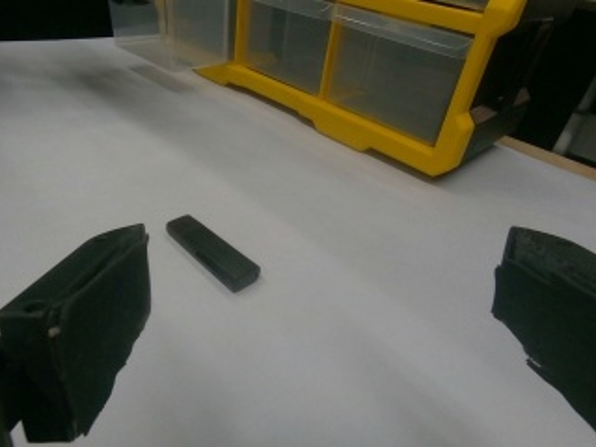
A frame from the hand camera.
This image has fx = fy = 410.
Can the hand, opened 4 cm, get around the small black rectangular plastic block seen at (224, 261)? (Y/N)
Y.
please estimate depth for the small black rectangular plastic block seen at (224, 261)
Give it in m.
0.205 m.
